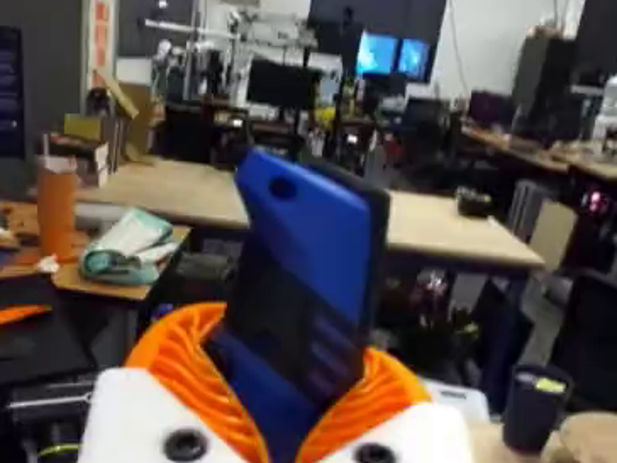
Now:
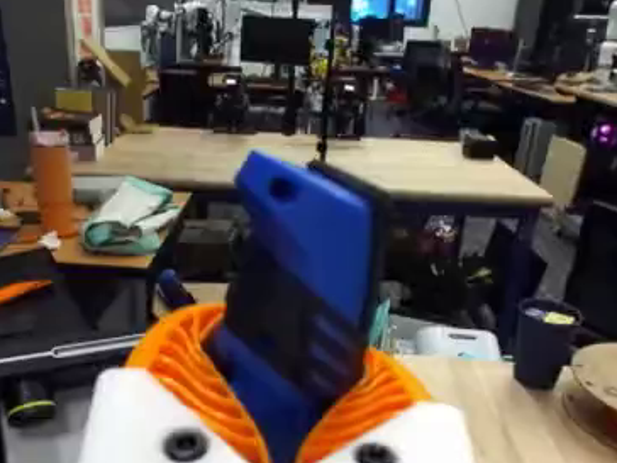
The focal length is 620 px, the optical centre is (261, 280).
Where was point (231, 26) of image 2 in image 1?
[240, 68]
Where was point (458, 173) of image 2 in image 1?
[451, 229]
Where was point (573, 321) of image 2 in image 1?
[564, 388]
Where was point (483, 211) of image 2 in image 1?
[474, 268]
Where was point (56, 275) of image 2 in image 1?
[55, 301]
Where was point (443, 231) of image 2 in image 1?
[434, 284]
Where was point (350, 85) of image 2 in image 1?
[353, 136]
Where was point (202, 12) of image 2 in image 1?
[214, 53]
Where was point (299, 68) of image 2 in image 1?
[303, 114]
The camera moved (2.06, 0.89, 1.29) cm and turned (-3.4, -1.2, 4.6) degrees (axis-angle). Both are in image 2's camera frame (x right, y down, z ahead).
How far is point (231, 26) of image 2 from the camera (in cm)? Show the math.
Same point in image 1: (240, 68)
Lens distortion: small
Corrected for the turn = (240, 68) rotated by (3.4, 1.2, -4.6) degrees = (234, 28)
Shift in x = 234 - 231 = 3 px, too small to triangulate
Depth ≈ 502.4 cm
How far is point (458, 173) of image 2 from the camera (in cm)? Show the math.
Same point in image 1: (451, 229)
Lens distortion: small
Corrected for the turn = (451, 229) rotated by (3.4, 1.2, -4.6) degrees = (460, 175)
Shift in x = 460 - 458 = 2 px, too small to triangulate
Depth ≈ 256.4 cm
